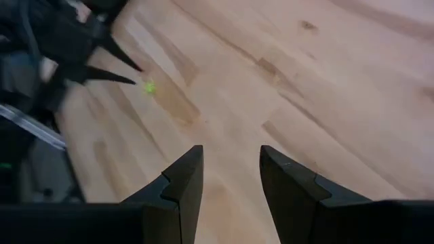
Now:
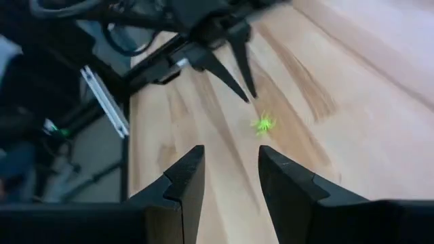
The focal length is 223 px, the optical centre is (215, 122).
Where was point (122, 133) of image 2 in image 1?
[59, 146]
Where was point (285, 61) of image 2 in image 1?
[160, 43]
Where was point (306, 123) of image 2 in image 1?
[183, 89]
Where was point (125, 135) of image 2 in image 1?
[63, 147]
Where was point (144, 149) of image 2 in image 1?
[82, 152]
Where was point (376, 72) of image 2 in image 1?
[216, 36]
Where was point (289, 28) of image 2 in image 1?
[158, 11]
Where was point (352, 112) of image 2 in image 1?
[207, 72]
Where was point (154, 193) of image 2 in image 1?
on the gripper
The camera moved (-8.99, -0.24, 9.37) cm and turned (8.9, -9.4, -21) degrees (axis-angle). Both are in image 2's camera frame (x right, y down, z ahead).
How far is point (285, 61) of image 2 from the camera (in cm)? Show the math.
In image 1: (160, 43)
Lens distortion: small
Without the rotation = (160, 43) rotated by (-8.9, 9.4, 21) degrees = (222, 74)
Parallax in x = 222 - 285 = -63 px
Pixels from centre = 222 - 215 = 7 px
Depth = (focal length · move right - pixels from centre · move ahead) / parallax = (223 · (-8.99) - 7 · 9.37) / (-63) = (-2004.77 - 65.59) / (-63) = -2070.36 / (-63) = 32.9 cm
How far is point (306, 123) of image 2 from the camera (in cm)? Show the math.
In image 1: (183, 89)
Lens distortion: small
Without the rotation = (183, 89) rotated by (-8.9, 9.4, 21) degrees = (227, 121)
Parallax in x = 227 - 306 = -79 px
Pixels from centre = 227 - 215 = 12 px
Depth = (focal length · move right - pixels from centre · move ahead) / parallax = (223 · (-8.99) - 12 · 9.37) / (-79) = (-2004.77 - 112.44) / (-79) = -2117.21 / (-79) = 26.8 cm
